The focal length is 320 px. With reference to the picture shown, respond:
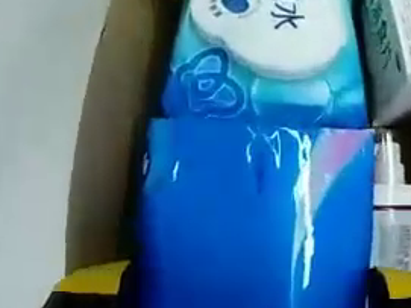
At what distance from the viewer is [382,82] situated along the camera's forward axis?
0.450ft

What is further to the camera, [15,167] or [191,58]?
[15,167]

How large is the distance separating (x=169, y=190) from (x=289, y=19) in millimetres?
90

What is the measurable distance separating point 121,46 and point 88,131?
42mm

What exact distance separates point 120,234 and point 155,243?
0.068ft

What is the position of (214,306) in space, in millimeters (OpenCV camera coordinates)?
(2, 56, 108)

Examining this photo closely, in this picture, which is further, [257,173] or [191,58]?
[191,58]

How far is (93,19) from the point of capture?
0.763 feet

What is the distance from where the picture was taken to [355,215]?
0.11 metres

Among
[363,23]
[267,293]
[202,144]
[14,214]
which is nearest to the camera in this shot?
[267,293]

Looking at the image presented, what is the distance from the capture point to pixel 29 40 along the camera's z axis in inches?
9.56

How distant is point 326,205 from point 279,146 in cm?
2.9

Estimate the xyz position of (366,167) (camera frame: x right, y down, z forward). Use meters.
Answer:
(0.064, 0.006, 0.116)

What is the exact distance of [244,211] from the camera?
0.380 feet

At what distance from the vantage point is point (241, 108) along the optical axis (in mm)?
136

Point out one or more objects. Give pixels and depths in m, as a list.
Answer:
- small bottle (391, 211): 0.131 m
- slim white carton (404, 30): 0.115 m
- blue soft pack (257, 274): 0.109 m

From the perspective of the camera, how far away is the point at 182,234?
11.8cm

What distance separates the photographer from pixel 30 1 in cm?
25.9
